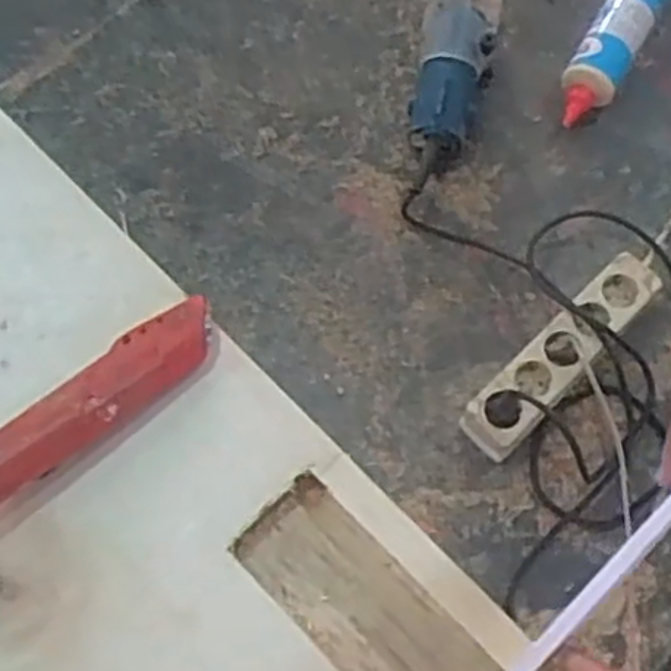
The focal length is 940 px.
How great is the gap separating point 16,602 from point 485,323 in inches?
27.88

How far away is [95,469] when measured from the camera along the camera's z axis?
1.392 ft

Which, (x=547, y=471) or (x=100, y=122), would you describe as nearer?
(x=547, y=471)

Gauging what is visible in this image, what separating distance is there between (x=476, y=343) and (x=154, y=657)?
68.3cm

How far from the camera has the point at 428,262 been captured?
3.483 ft

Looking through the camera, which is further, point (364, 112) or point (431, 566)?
point (364, 112)

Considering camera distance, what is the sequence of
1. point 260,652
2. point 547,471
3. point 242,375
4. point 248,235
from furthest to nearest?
point 248,235, point 547,471, point 242,375, point 260,652

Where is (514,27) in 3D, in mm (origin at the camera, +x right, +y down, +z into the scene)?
(225, -388, 1159)

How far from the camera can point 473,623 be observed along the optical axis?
15.69 inches

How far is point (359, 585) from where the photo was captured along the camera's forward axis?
16.41 inches

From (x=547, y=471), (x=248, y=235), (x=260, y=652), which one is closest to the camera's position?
(x=260, y=652)

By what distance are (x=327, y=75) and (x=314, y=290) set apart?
283 millimetres

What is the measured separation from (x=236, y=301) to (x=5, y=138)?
0.586 meters

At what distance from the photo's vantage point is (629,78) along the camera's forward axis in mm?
1138

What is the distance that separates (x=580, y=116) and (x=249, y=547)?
82.3 cm

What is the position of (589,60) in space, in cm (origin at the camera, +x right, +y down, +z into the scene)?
(29.4, -31.8, 106.4)

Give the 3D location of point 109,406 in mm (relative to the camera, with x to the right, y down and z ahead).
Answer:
(-98, 31, 414)

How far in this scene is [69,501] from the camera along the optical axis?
16.52 inches

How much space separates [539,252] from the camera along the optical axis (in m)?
1.058

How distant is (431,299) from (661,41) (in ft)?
1.513

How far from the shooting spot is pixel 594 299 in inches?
38.85

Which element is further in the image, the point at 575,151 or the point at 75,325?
the point at 575,151

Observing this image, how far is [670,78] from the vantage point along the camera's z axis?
3.731 feet
